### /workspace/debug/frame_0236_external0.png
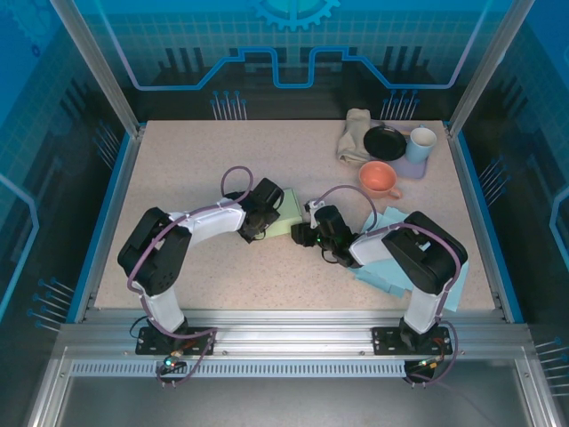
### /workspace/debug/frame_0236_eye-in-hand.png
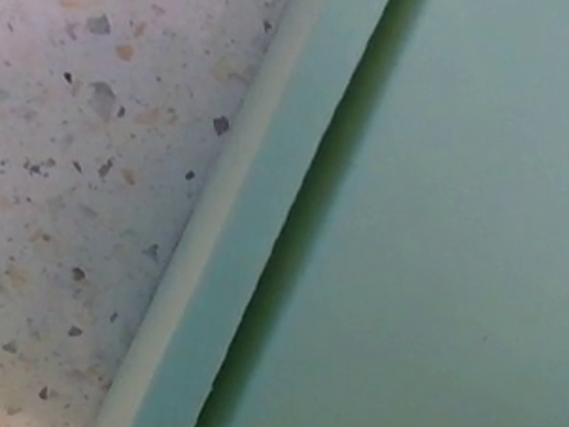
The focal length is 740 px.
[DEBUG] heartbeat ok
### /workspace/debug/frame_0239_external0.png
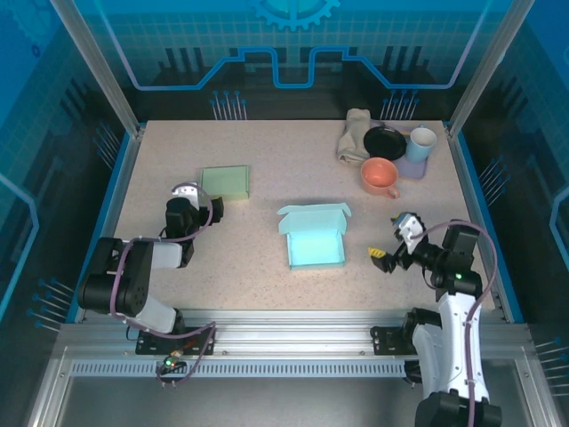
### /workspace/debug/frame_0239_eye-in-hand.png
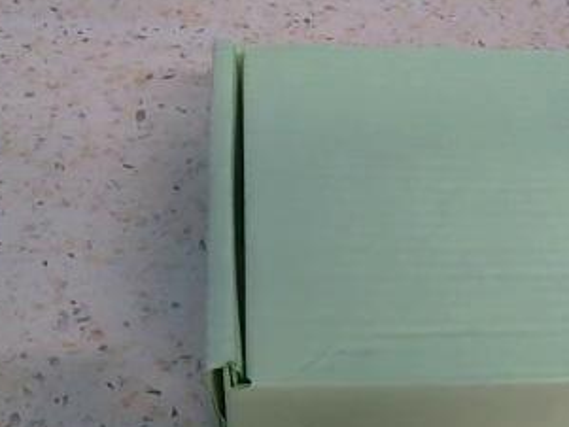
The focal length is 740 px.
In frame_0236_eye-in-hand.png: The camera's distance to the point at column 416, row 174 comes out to 0.08 metres.
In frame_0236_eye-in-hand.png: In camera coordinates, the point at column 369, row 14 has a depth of 0.08 metres.
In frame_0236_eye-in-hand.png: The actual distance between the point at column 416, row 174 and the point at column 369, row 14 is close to 0.02 metres.
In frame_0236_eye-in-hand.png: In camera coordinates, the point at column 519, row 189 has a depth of 0.09 metres.
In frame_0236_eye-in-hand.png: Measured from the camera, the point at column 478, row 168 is 0.08 metres away.
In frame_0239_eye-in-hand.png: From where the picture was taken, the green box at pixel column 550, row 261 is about 0.16 metres away.
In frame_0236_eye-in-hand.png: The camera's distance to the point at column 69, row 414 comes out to 0.11 metres.
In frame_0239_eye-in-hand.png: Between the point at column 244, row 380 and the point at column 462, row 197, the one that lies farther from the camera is the point at column 462, row 197.
